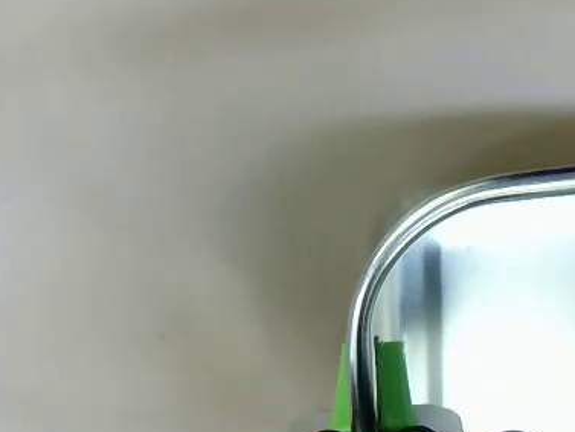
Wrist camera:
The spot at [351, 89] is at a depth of 0.160 meters.
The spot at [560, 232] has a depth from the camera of 0.157 meters.
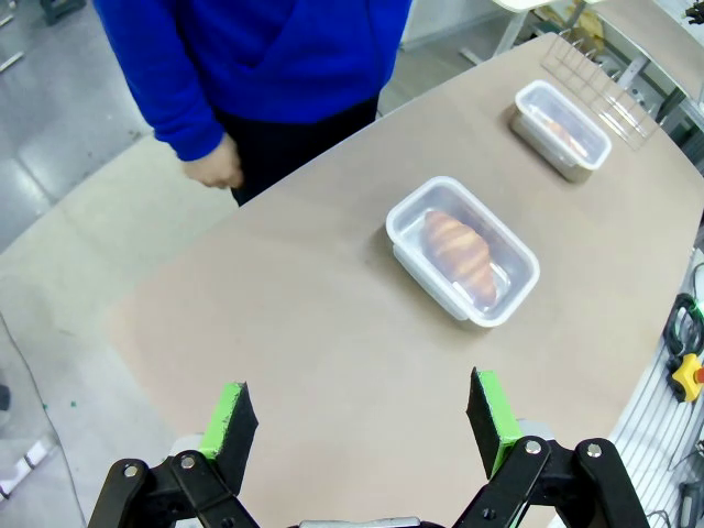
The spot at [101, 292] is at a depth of 1.338 meters.
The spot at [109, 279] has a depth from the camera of 1.361 meters.
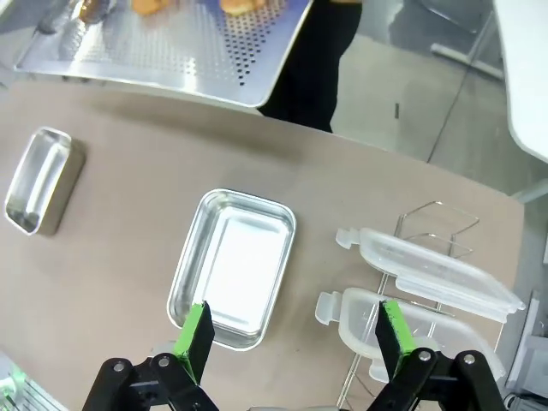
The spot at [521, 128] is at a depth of 0.411 meters.
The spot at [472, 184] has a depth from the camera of 0.404 meters.
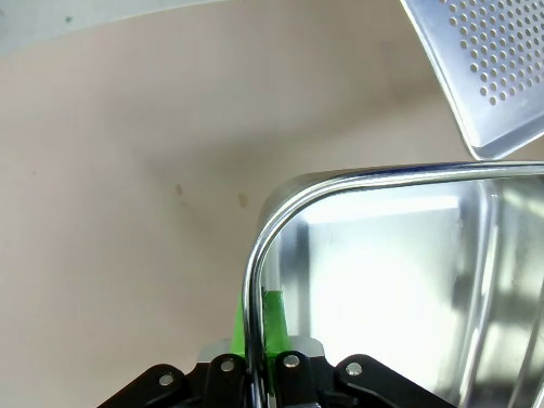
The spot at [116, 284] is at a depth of 0.354 meters.
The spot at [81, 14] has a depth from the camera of 1.131 meters.
